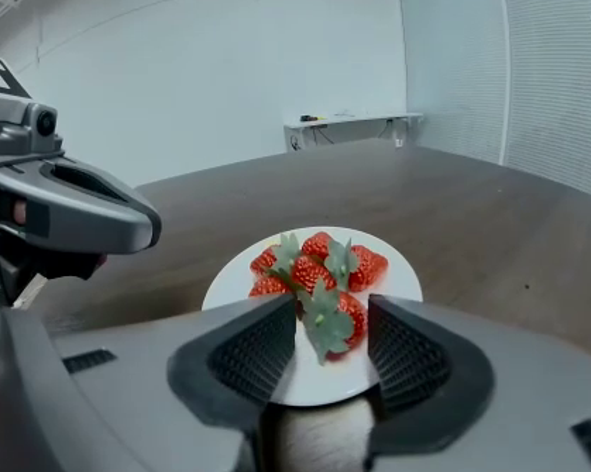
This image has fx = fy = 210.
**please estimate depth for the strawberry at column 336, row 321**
11.4 centimetres.

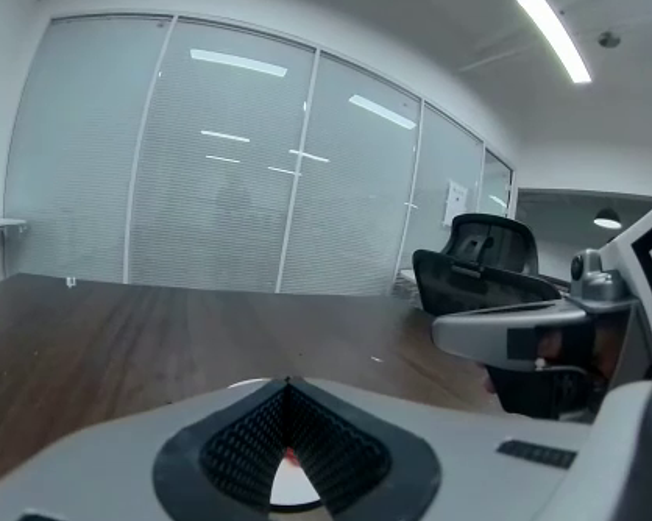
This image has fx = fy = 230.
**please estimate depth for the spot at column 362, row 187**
184.1 centimetres.

